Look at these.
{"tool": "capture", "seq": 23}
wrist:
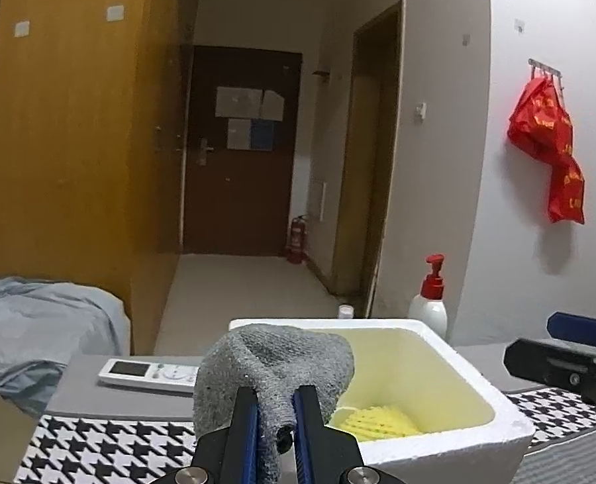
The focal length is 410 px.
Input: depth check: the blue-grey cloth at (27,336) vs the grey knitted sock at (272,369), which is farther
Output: The blue-grey cloth.
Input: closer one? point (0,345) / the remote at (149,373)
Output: The remote at (149,373).
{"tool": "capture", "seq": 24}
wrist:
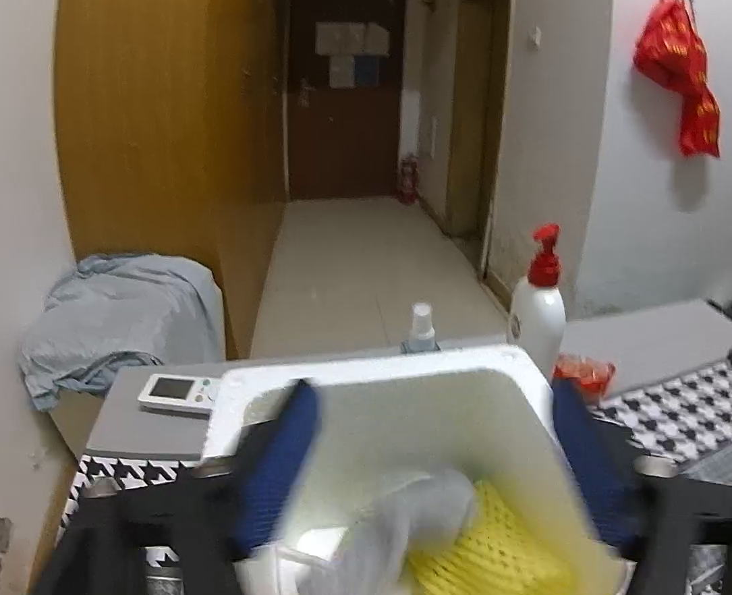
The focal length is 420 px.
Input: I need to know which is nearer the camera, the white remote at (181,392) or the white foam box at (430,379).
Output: The white foam box.
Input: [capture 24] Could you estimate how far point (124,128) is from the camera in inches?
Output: Roughly 42.6 in.
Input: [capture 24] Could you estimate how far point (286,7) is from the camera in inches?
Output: Roughly 110.6 in.
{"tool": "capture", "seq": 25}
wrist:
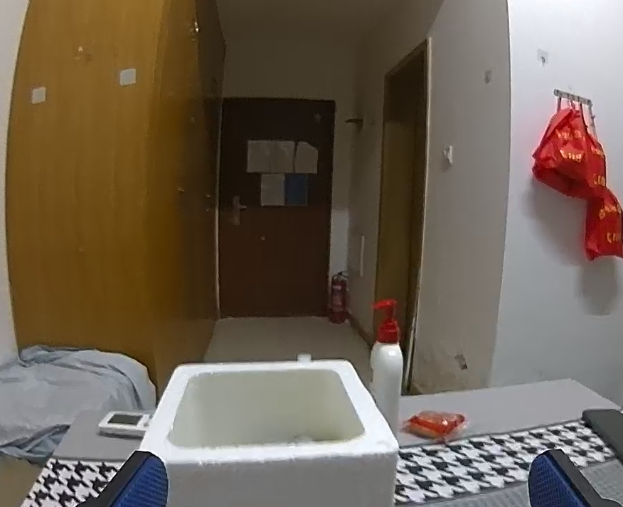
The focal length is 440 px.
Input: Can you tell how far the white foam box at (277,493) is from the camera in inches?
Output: Roughly 9.9 in.
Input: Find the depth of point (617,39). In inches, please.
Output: Roughly 57.8 in.
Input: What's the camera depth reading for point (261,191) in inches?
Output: Roughly 157.6 in.
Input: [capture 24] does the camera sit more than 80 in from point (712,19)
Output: No.
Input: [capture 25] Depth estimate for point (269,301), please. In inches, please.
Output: Roughly 162.6 in.
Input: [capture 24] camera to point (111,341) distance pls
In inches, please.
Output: Roughly 36.3 in.
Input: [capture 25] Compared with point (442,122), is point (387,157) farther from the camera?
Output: Yes.
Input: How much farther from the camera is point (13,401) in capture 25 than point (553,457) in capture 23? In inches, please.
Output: 27.7 in.
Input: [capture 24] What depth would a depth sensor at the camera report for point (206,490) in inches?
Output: Roughly 2.9 in.
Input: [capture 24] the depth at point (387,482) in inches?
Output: Roughly 9.9 in.
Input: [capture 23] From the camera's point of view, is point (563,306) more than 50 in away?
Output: Yes.
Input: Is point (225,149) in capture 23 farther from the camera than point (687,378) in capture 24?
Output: Yes.
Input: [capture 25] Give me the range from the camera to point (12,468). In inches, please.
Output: Roughly 36.8 in.
